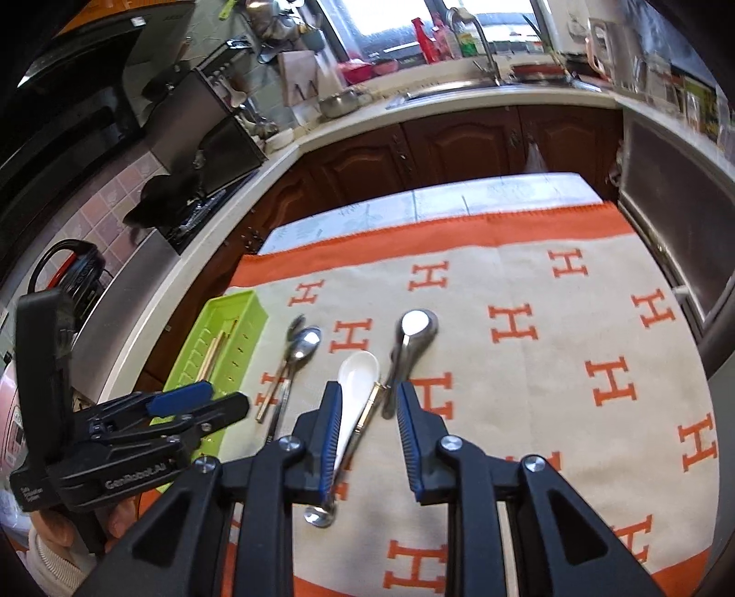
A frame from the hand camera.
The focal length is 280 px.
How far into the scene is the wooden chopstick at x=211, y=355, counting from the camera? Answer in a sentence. It's 38.3 centimeters away.
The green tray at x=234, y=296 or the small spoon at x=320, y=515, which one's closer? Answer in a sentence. The small spoon is closest.
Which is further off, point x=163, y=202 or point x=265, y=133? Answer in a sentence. Point x=265, y=133 is farther.
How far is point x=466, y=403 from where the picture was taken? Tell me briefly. Depth: 22.0 centimeters.
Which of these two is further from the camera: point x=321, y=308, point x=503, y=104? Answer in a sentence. Point x=503, y=104 is the farther one.
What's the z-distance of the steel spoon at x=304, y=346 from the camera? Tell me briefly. Looks like 32.0 centimeters.
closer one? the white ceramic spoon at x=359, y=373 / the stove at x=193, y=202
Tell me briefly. Going with the white ceramic spoon.
